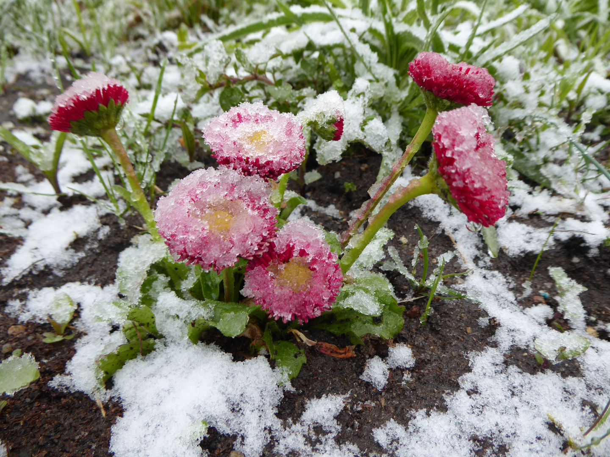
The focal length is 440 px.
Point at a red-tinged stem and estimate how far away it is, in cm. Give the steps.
Location: (390, 177)
Edges: (342, 247), (436, 111)
Apparent size = √((436 - 342)² + (247 - 111)²) = 165 px
Real size ≈ 6.4 cm
Depth = focal length × real size / apparent size = 440 × 6.4 / 165 = 17.1 cm
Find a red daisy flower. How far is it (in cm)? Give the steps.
Location: (471, 163)
Edges: (453, 109), (492, 224)
Apparent size = √((492 - 453)² + (224 - 109)²) = 121 px
Real size ≈ 3.6 cm
Depth = focal length × real size / apparent size = 440 × 3.6 / 121 = 13.1 cm
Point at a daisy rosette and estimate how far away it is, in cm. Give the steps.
Location: (216, 218)
Edges: (156, 225), (276, 210)
Apparent size = √((276 - 156)² + (225 - 210)²) = 121 px
Real size ≈ 3.8 cm
Depth = focal length × real size / apparent size = 440 × 3.8 / 121 = 13.8 cm
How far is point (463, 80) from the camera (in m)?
0.152
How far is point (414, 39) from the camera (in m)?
0.245
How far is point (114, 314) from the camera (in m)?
0.174
